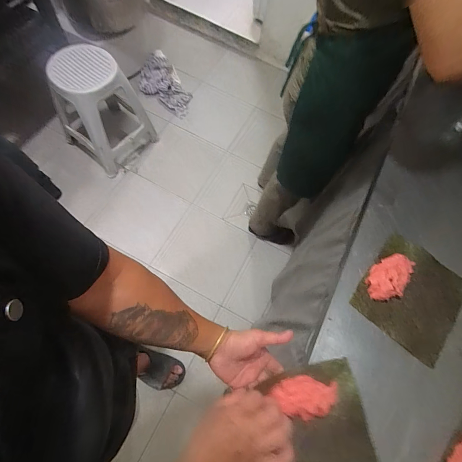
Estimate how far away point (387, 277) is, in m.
0.52
